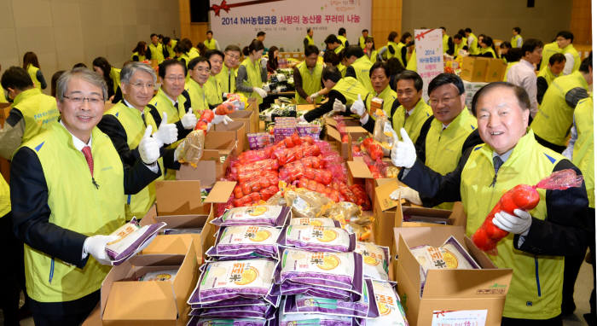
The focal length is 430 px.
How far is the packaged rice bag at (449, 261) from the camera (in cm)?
180.5
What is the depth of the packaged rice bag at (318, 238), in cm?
189.7
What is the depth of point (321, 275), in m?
1.613
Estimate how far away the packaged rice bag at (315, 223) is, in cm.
218.4
